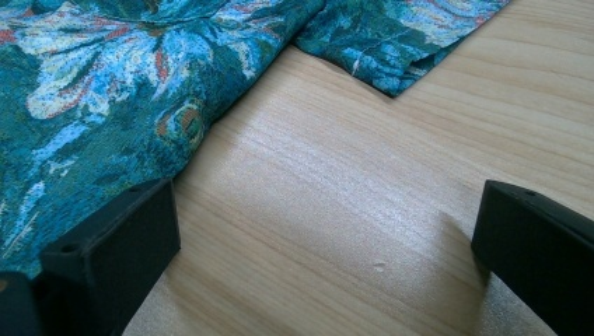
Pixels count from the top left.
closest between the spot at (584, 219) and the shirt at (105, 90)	The spot at (584, 219).
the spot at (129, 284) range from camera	0.06 m.
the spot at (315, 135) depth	0.11 m.
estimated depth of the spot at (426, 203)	0.10 m.
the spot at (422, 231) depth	0.10 m.
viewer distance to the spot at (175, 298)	0.09 m.
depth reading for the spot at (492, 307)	0.09 m.
